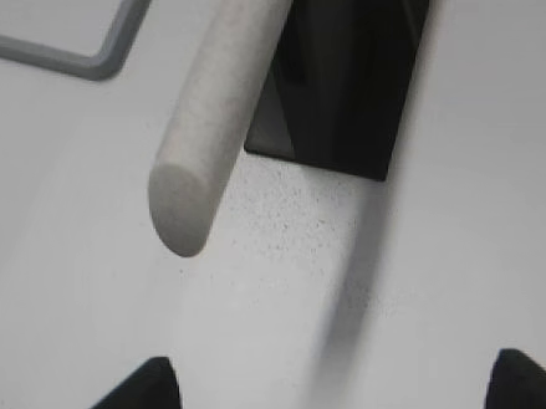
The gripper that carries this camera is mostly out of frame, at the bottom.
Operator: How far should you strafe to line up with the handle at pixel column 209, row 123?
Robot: left 3.2 centimeters
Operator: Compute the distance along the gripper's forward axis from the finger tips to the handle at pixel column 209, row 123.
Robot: approx. 6.9 centimeters
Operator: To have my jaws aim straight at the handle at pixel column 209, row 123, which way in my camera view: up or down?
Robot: up
